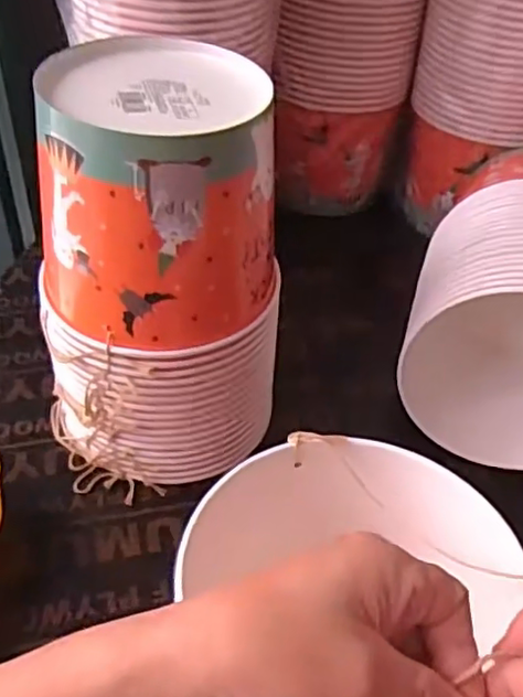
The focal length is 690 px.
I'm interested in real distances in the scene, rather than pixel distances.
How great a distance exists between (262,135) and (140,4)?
203 mm

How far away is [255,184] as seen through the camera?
0.40 metres

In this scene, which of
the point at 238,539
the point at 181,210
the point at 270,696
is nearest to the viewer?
the point at 270,696

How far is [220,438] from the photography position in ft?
1.67

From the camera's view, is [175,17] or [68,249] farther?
[175,17]

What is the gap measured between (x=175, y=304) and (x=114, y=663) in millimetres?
221

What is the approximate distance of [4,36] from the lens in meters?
0.66

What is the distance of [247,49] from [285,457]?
0.37 meters

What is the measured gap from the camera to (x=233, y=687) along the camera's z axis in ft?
0.71

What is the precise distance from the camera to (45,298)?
0.46 metres

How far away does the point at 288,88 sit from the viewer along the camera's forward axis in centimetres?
70.8

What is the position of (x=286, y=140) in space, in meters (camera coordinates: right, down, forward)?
(0.027, -0.221, 0.741)

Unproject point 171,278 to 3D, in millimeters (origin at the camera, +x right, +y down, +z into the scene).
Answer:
(-51, -40, 395)

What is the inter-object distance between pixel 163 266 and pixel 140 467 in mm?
172

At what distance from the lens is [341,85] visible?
717 mm

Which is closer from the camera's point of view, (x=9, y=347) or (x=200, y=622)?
(x=200, y=622)

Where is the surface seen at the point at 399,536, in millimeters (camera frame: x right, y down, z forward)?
(70, 95, 341)

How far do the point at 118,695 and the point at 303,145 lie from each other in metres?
0.63

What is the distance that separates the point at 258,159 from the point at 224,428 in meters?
0.20

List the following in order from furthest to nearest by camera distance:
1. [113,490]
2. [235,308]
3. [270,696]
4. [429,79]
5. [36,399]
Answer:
[429,79] > [36,399] > [113,490] > [235,308] > [270,696]

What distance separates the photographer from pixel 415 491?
35.5cm

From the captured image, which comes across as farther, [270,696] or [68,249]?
[68,249]

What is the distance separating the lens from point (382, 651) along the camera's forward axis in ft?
0.75
